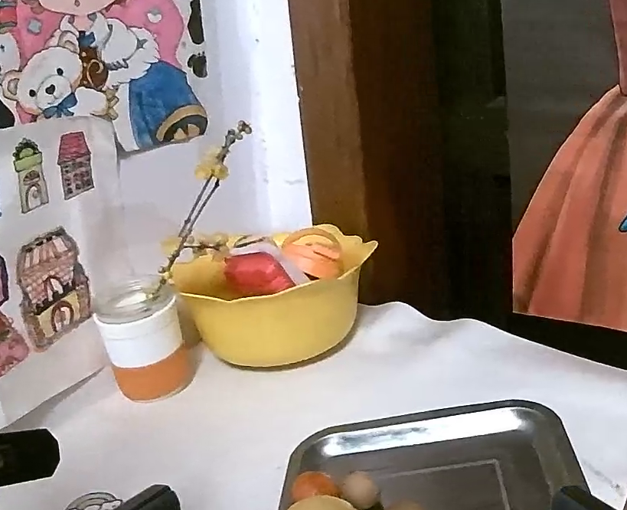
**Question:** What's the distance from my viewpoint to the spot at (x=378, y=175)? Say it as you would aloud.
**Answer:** sixty-seven centimetres

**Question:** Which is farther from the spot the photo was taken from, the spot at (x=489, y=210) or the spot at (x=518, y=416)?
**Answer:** the spot at (x=489, y=210)

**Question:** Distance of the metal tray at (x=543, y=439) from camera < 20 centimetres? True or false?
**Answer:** false

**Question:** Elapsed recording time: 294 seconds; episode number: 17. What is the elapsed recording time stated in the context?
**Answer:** 294 seconds.

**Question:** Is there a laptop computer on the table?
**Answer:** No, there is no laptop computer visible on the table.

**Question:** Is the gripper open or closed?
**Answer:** The gripper is open.

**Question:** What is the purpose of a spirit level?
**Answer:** A spirit level is used to check whether a surface is horizontal or vertical.

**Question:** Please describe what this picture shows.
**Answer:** The picture shows a table with a white covering, on which stand a yellow bowl with a wavy rim holding colorful items, a glass jar with a flowering twig, and a metal tray with small round objects, with cartoon pictures behind them.

